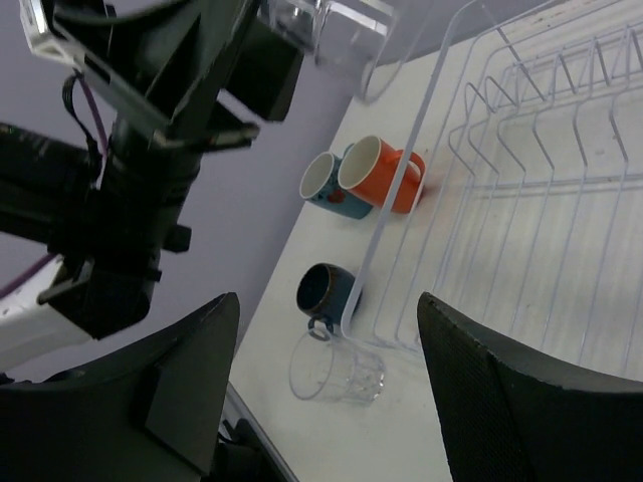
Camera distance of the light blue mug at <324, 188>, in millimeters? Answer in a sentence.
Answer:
Measured from the camera, the light blue mug at <324, 188> is 579 mm away.
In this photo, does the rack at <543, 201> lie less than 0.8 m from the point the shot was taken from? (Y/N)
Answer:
Y
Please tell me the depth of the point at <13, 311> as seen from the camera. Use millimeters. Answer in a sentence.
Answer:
The range from the camera to the point at <13, 311> is 299 mm.
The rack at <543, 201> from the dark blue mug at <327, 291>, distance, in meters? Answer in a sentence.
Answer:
A straight line from the rack at <543, 201> to the dark blue mug at <327, 291> would be 0.279 m long.
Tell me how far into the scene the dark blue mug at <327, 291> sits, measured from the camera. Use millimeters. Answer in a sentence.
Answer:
Seen from the camera, the dark blue mug at <327, 291> lies at a depth of 533 mm.
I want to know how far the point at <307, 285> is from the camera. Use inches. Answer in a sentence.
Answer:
The distance between the lens and the point at <307, 285> is 23.3 in.
